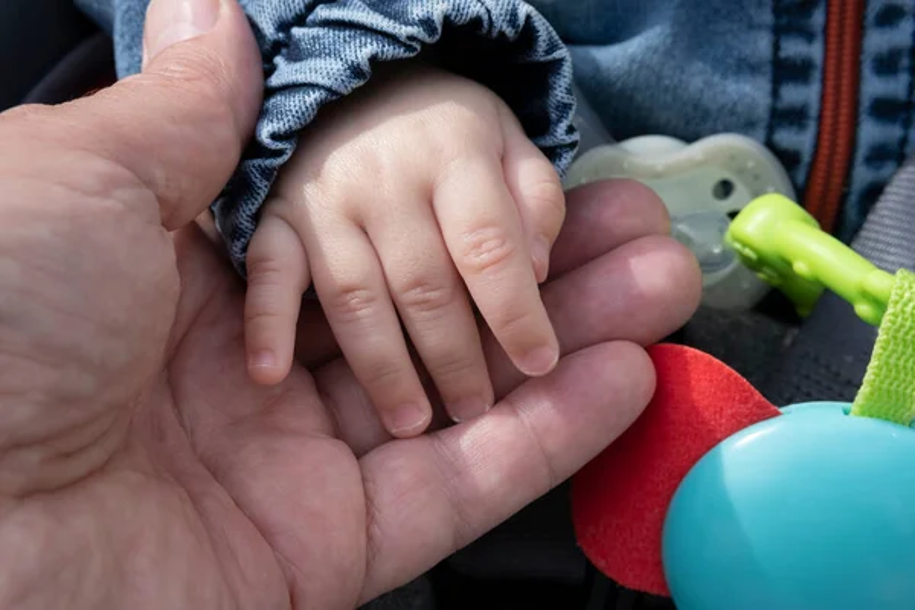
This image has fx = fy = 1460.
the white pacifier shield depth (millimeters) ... 311
